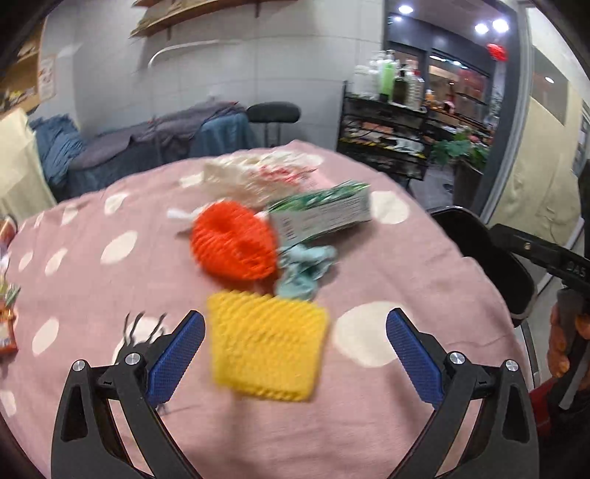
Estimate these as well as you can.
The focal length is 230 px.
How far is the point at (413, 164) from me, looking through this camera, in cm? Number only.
69.3
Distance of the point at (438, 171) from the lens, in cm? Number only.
285.7
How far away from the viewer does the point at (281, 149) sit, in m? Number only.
0.433
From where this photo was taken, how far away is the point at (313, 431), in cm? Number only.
10.5
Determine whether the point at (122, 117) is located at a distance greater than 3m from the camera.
no
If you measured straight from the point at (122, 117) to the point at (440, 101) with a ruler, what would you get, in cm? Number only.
480.5
